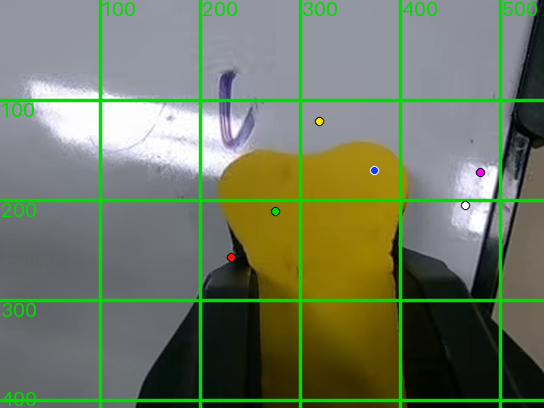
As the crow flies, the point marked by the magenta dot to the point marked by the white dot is 8 mm.
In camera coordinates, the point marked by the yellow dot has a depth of 119 mm.
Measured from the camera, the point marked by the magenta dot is 112 mm away.
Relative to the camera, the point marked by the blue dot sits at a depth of 99 mm.
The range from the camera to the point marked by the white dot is 112 mm.
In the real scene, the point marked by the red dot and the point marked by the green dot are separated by 24 mm, point to point.
